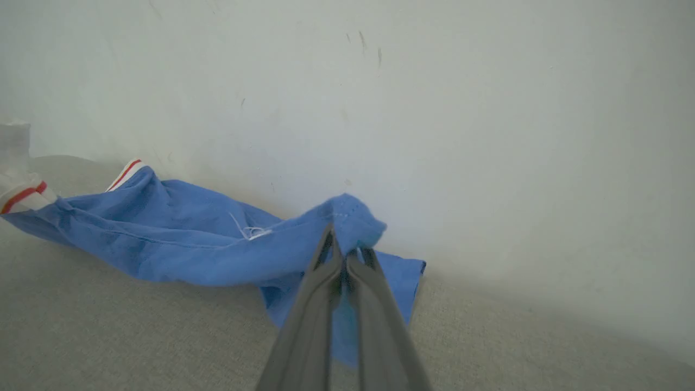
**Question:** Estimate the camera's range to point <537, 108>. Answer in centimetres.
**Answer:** 22.6

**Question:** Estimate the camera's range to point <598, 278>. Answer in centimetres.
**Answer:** 29.8

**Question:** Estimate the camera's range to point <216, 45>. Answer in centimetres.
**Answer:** 32.9

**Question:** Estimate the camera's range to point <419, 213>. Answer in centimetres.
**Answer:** 33.8

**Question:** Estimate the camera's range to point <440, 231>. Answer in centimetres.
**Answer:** 34.4

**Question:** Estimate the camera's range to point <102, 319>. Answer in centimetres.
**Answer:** 22.4

